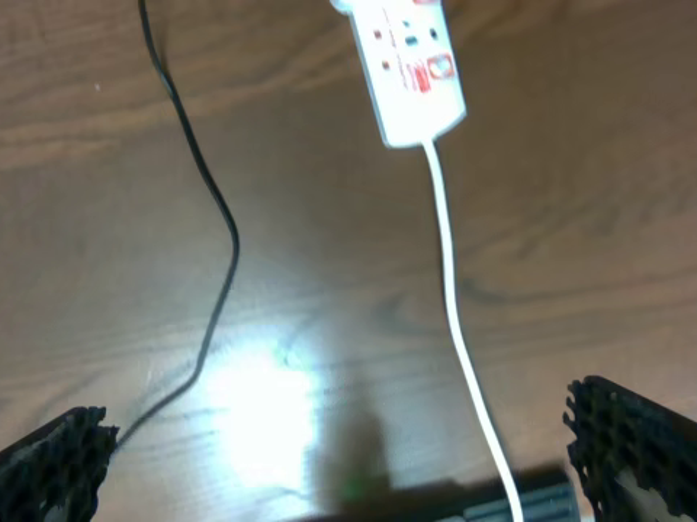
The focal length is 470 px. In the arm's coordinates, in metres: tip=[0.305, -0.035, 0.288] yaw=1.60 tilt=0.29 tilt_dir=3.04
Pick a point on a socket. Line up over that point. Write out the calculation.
Socket: pixel (410, 60)
Spot straight below the gripper: (307, 250)
Gap right in the picture ~ 0.074 m
Gap up in the picture ~ 0.144 m
Picture right, in the arm's axes = (cos(yaw), sin(yaw)) = (cos(1.60), sin(1.60)) = (-0.029, 1.000)
Picture up, in the arm's axes = (-sin(yaw), cos(yaw)) = (-1.000, -0.029)
Move = gap right * picture right + gap up * picture up = 0.074 * (-0.029, 1.000) + 0.144 * (-1.000, -0.029) = (-0.146, 0.070) m
Target = tip + move = (0.305, -0.035) + (-0.146, 0.070) = (0.159, 0.035) m
Length of the move = sqrt((-0.146)**2 + 0.070**2) = 0.162 m
Lined up already (within 0.02 m)? 0.162 >= 0.02, so no
